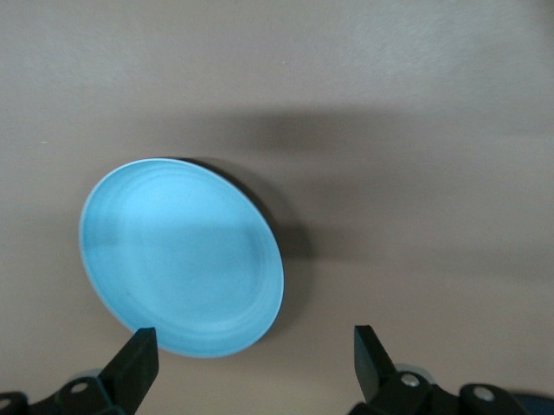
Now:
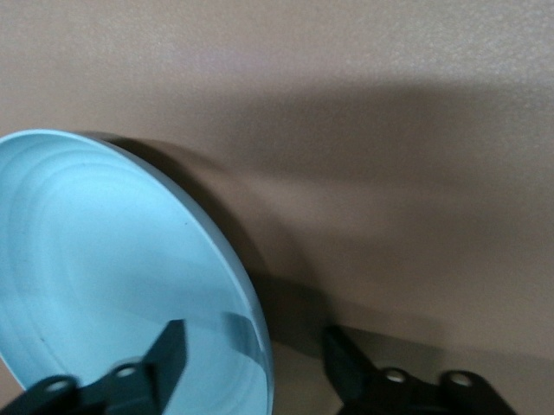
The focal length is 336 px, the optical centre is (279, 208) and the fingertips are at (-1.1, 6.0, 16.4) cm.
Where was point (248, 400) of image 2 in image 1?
[267, 290]
